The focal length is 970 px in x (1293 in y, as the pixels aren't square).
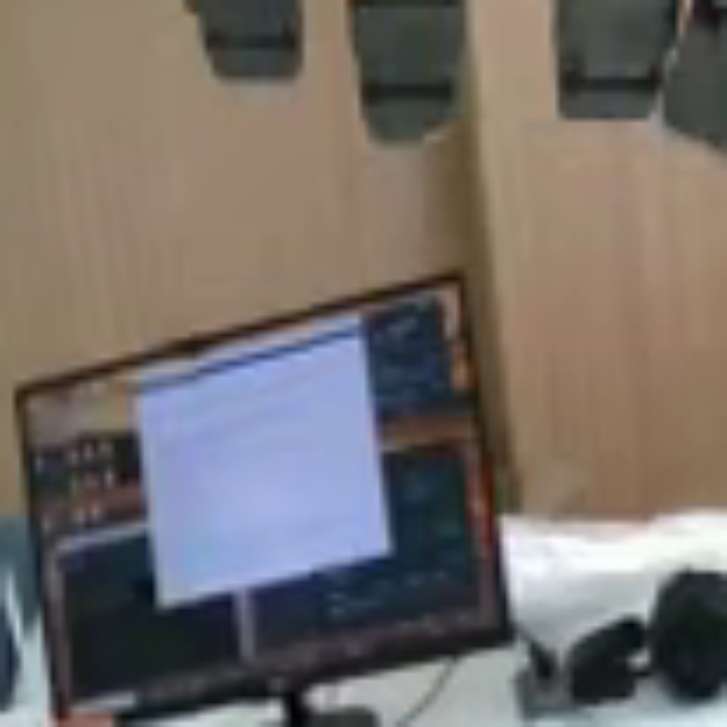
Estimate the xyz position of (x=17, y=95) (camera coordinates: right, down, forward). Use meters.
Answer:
(-0.927, -0.540, 2.589)

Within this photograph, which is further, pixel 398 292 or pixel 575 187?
pixel 575 187

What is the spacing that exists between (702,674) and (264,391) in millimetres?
534

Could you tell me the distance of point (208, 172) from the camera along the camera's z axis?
2650mm

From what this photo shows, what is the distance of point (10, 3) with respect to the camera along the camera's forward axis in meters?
2.582

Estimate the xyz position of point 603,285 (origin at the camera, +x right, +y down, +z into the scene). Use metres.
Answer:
(0.623, -0.149, 2.571)

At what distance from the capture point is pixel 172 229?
2644 mm

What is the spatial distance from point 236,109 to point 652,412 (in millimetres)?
1273

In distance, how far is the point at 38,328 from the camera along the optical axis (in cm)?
260.9

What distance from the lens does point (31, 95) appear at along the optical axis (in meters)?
2.593

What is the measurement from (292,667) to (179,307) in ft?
5.479

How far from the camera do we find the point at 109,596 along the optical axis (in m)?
1.104

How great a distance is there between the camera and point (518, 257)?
8.338 ft

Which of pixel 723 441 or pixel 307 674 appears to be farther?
pixel 723 441

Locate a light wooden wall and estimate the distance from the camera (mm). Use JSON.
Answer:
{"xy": [52, 201], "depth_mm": 2605}

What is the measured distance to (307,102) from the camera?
2676 millimetres

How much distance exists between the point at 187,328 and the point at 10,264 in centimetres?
49.1

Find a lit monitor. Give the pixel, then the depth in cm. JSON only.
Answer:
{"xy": [271, 497], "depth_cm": 109.9}
